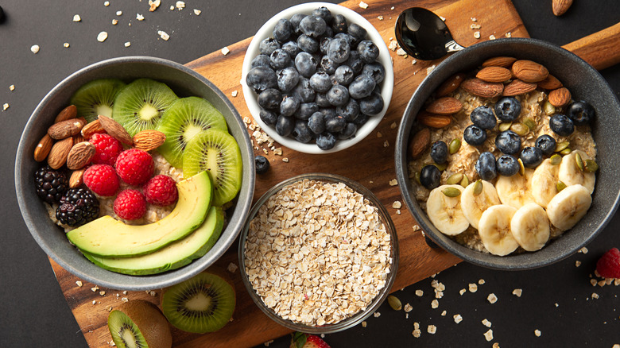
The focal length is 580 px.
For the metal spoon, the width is 3.6 centimetres.
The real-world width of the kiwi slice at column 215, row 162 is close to 4.2 centimetres.
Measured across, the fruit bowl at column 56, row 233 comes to 15.7 centimetres.
